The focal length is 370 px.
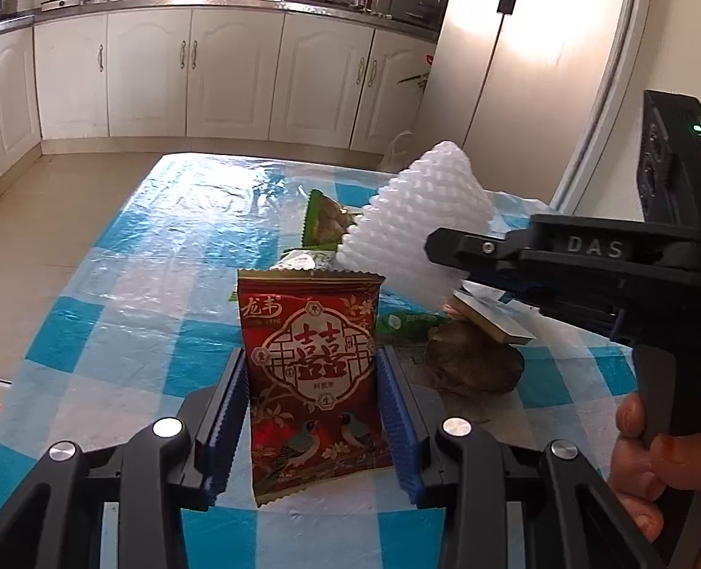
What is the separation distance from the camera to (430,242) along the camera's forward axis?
7.31 inches

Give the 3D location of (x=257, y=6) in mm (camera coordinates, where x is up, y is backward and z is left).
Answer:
(1165, -1190, 362)

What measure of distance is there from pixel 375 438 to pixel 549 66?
34.26 inches

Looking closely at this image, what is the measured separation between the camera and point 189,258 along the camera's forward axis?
10.05 inches

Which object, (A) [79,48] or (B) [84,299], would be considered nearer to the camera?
(B) [84,299]

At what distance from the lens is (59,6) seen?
0.977m

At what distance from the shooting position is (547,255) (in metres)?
0.121

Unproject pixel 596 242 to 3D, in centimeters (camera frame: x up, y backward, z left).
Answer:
(1.3, -10.5, -8.5)

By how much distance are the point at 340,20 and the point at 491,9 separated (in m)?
0.762

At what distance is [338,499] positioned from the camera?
0.155m

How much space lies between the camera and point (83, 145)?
139.7 cm

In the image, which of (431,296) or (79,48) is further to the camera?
(79,48)

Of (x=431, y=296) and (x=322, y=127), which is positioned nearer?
(x=431, y=296)

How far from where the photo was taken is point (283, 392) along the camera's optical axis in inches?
4.44

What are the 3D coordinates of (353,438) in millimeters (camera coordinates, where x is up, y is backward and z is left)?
(-51, -114, -2)

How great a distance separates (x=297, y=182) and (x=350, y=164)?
5.004 ft

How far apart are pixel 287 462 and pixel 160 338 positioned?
0.131 meters

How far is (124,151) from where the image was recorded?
149.0 cm

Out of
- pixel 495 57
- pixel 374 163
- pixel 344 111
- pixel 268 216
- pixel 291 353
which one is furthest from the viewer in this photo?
pixel 374 163

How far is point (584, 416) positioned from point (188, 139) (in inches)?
71.09

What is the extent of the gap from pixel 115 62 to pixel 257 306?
1766mm

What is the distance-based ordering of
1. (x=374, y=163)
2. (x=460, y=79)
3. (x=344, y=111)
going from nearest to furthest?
(x=460, y=79) → (x=344, y=111) → (x=374, y=163)

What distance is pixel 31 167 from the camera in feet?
4.115
